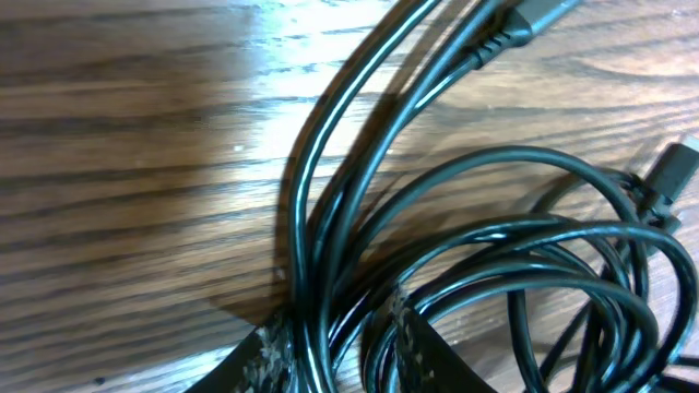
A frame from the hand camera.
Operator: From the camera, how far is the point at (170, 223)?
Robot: about 7.6 cm
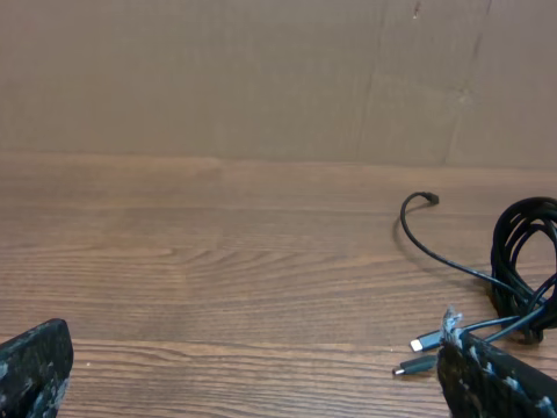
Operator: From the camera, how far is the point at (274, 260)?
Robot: about 39.1 cm
